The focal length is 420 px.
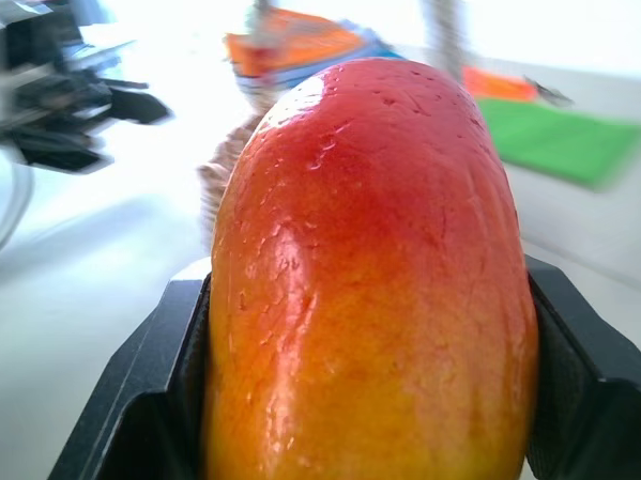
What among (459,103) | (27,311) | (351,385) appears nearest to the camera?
(351,385)

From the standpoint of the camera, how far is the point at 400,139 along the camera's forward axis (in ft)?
0.207

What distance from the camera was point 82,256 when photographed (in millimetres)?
389

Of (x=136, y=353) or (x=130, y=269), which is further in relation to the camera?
(x=130, y=269)

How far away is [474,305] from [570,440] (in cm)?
2.6

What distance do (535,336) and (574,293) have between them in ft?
0.038

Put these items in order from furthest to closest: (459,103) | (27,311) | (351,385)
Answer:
(27,311) > (459,103) > (351,385)

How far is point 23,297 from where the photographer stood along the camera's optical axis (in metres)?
0.353

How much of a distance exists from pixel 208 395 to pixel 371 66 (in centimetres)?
6.2

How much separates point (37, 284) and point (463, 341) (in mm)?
408

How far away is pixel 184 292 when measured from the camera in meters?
0.069

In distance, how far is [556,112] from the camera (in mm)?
489

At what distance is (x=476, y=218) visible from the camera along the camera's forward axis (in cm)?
6.0

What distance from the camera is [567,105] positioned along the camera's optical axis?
0.502 metres

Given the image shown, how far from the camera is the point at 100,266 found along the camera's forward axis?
0.374 metres

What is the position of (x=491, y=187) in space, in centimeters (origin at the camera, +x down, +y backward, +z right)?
(-0.8, -6.5, 2.6)

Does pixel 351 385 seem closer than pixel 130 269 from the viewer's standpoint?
Yes

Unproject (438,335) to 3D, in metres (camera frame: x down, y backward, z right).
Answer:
(0.012, -0.054, 0.015)

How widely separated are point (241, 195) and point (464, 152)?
3.6 cm

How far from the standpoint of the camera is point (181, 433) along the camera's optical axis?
0.059 metres

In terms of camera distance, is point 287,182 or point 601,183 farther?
point 601,183

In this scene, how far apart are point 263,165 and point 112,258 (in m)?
0.365

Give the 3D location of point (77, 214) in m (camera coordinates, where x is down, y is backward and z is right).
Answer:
(-0.028, -0.450, -0.262)
